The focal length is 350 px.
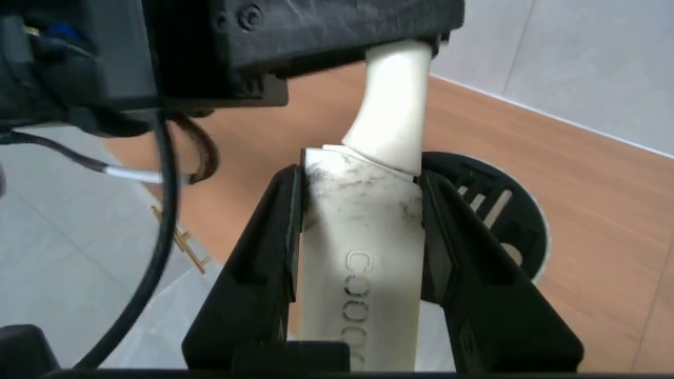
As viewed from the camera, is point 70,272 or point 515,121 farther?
point 70,272

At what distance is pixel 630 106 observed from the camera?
1.727ft

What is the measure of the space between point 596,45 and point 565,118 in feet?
0.420

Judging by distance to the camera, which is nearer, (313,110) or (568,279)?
(568,279)

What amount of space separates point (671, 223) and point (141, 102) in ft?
2.050

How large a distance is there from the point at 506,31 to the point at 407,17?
1.847ft

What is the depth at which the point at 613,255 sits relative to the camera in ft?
1.427

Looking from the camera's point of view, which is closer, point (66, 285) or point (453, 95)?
point (453, 95)

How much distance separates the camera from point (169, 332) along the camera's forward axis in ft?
4.103

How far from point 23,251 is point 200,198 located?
0.628m

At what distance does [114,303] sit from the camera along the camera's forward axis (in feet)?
3.664

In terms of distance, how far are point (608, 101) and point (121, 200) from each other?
3.754ft

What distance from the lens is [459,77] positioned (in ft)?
2.295

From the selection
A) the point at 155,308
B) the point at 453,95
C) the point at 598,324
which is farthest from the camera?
the point at 155,308

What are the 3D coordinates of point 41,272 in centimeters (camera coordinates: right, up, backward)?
(-78.4, -22.4, -91.8)

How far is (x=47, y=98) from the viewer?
0.491 ft

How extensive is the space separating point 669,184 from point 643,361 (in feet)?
0.981

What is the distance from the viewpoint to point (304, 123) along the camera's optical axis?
2.303 ft

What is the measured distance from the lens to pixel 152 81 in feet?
0.408

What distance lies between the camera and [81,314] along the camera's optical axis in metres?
1.049

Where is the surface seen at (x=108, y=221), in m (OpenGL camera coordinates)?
(-0.646, -0.095, -0.984)

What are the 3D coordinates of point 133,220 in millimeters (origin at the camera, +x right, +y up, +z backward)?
(-607, -97, -1037)

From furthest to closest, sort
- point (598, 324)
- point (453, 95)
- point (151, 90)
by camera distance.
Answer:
point (453, 95) → point (598, 324) → point (151, 90)
